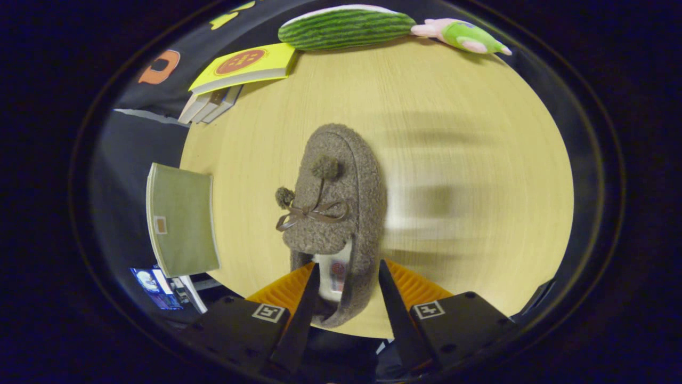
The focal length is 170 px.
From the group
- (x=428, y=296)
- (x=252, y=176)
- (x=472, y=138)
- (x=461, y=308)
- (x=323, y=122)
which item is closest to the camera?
(x=461, y=308)

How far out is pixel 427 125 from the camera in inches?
7.10

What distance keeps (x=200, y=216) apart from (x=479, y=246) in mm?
510

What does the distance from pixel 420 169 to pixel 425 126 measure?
6.7 cm

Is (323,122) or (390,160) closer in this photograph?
(390,160)

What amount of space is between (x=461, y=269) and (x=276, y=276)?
269 mm

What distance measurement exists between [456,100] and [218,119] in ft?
1.986

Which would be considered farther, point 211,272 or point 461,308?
point 211,272

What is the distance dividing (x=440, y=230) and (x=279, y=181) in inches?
8.99

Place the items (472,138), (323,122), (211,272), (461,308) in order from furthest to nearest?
(211,272)
(323,122)
(472,138)
(461,308)

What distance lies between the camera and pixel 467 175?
6.27 inches

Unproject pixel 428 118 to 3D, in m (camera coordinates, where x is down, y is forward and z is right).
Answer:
(-0.116, 0.180, 0.102)

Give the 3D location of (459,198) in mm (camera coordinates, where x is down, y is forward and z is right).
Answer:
(0, 161, 121)

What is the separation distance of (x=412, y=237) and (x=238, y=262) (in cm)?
33.0

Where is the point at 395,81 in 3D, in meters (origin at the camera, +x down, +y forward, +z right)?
(-0.206, 0.201, 0.074)

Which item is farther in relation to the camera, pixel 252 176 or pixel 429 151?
pixel 252 176

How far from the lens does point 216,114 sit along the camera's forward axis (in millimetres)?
358

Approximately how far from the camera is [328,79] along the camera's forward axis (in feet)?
0.799

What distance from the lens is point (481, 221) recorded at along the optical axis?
14.8 centimetres

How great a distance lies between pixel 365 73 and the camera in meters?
0.220

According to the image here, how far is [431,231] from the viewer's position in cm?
16.8

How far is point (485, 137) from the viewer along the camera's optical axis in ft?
0.496

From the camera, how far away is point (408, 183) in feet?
0.601
